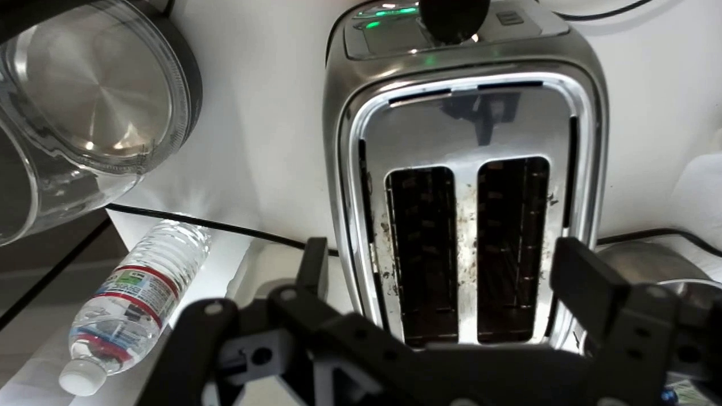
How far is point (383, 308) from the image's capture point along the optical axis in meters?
0.273

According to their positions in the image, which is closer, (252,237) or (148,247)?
(148,247)

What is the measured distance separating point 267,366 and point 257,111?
0.317m

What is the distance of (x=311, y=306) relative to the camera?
11.0 centimetres

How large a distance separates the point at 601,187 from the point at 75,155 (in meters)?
0.384

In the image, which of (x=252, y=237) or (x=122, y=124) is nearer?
(x=122, y=124)

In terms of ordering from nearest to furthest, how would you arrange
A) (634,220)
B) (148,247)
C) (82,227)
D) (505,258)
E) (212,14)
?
(505,258), (212,14), (148,247), (634,220), (82,227)

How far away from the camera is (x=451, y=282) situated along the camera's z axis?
0.258 meters

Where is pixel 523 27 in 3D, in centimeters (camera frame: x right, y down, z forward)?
(8.8, -9.5, 22.7)

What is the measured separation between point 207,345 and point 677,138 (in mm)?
452

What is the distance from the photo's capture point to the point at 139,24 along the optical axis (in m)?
0.311

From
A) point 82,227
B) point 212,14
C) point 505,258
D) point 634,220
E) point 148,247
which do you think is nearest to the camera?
point 505,258

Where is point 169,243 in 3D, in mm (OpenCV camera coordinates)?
(-186, 40, 408)

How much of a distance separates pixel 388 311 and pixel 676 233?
0.355m

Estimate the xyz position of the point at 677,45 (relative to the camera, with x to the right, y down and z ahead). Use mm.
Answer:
(263, -131, 348)

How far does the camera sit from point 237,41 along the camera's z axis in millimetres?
364

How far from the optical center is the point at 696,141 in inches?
15.32

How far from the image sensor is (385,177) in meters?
0.222

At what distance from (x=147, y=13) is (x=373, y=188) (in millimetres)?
239

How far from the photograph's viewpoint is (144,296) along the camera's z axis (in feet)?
1.151

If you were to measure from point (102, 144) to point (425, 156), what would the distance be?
288 mm

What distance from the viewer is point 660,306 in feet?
0.353

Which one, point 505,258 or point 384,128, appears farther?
point 505,258
